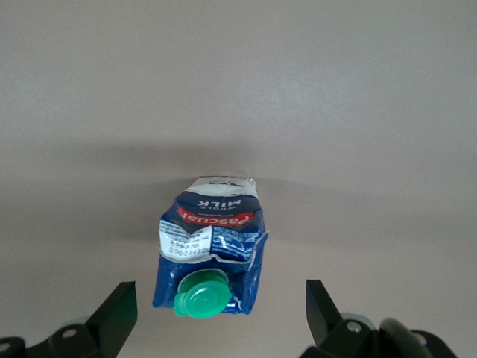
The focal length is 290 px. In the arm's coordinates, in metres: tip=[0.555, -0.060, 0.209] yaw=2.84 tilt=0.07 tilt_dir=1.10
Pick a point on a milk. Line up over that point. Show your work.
Milk: at (212, 242)
Spot straight below the gripper: (223, 267)
Error right in the picture: about -0.005 m
Error up in the picture: about 0.017 m
Picture right, in the arm's axes = (cos(yaw), sin(yaw)) = (cos(2.84), sin(2.84)) = (-0.955, 0.297)
Picture up, in the arm's axes = (-sin(yaw), cos(yaw)) = (-0.297, -0.955)
Move = error right * picture right + error up * picture up = -0.005 * (-0.955, 0.297) + 0.017 * (-0.297, -0.955) = (0.000, -0.018) m
Goal = tip + move = (0.555, -0.060) + (0.000, -0.018) = (0.555, -0.078) m
Distance to move = sqrt(0.000^2 + (-0.018)^2) = 0.018 m
Lined up already (within 0.02 m)? 0.018 < 0.02, so yes
